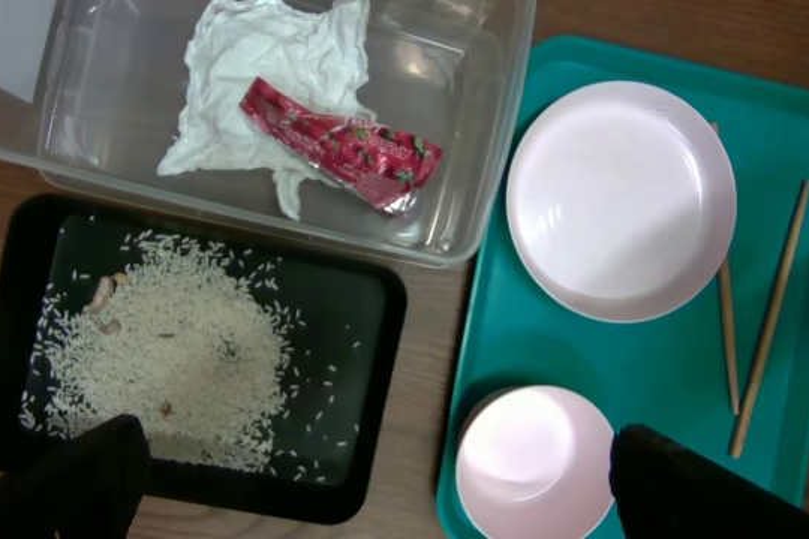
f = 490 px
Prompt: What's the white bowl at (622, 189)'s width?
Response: 185mm

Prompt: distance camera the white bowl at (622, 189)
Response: 391mm

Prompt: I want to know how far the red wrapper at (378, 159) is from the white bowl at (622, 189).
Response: 204mm

